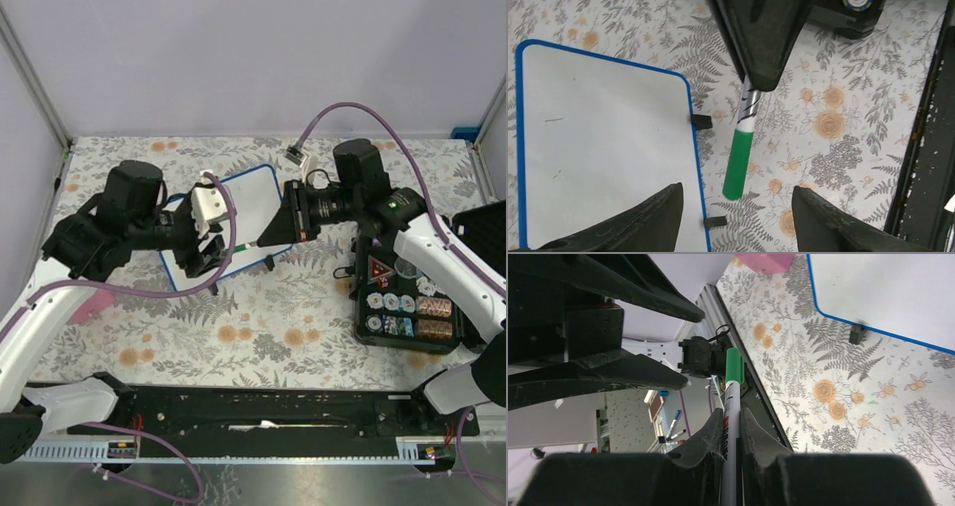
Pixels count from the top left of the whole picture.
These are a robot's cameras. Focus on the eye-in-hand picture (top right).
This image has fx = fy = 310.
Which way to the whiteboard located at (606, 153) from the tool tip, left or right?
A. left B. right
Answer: A.
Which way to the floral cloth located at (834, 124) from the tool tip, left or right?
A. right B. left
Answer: A.
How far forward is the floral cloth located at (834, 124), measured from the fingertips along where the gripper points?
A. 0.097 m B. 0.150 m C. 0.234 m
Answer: C.
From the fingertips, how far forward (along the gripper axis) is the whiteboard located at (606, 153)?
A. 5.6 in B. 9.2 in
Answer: A.
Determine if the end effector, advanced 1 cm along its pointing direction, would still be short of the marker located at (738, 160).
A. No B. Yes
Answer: B.
